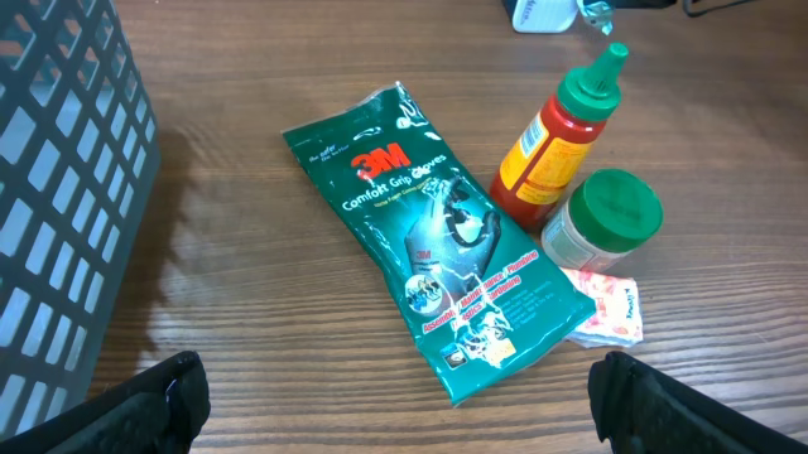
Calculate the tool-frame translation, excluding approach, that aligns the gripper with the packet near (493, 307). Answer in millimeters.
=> The gripper should go 68mm to the right and 123mm down.
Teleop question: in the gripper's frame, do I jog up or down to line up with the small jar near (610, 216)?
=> The gripper should go down.
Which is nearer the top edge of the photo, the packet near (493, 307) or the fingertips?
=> The packet near (493, 307) is closer to the top edge than the fingertips.
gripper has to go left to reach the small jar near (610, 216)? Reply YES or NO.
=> NO.
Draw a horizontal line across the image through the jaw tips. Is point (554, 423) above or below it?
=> Point (554, 423) appears below the jaw tips in the image.
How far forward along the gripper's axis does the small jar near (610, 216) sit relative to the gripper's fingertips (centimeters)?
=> The small jar near (610, 216) is 21.1cm ahead.
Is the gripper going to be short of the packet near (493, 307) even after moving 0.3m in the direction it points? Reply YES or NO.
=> NO.
